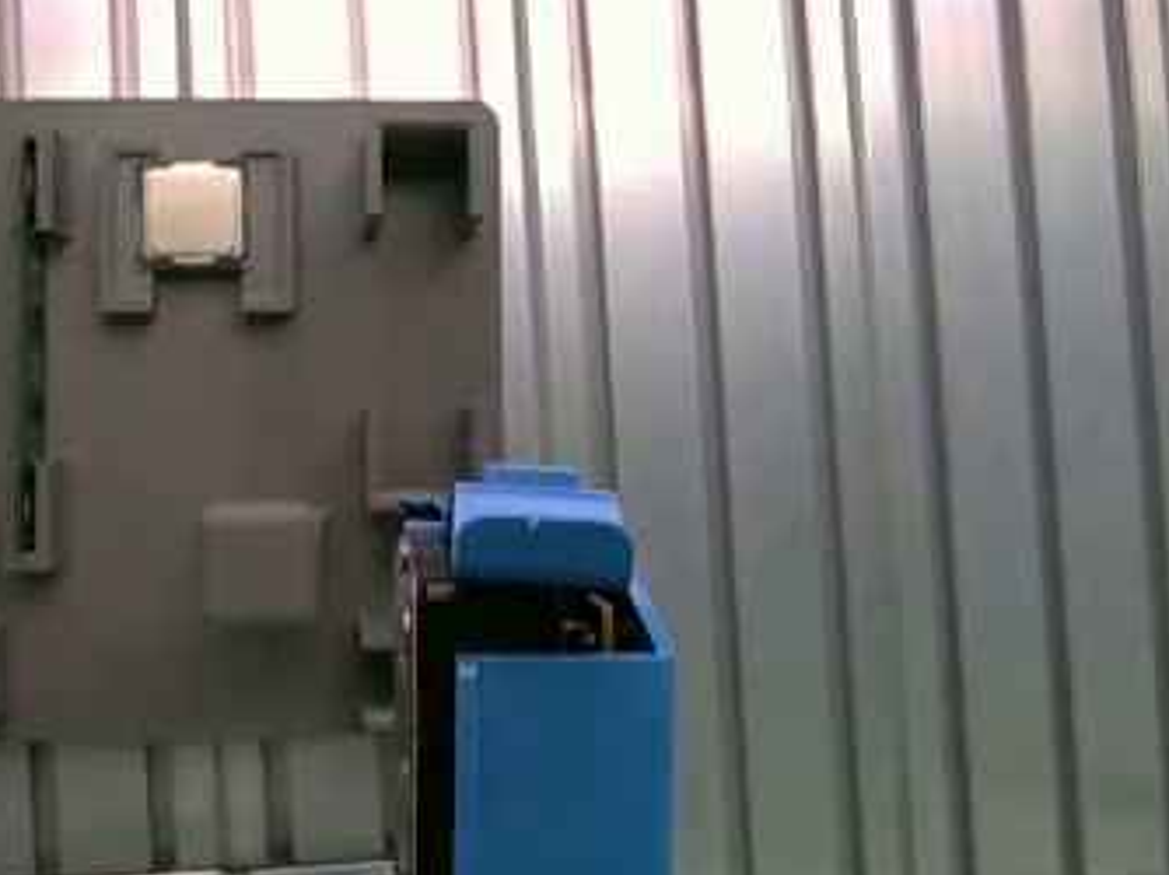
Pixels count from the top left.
**Question:** Which side of the image centre has room free of the small square silver processor chip near (197, 197), left or right?
**Answer:** right

**Question:** In a 1x2 grid whose cells are indexed by decreasing x, which cell contains the small square silver processor chip near (197, 197), column 0 or column 1?
**Answer:** column 1

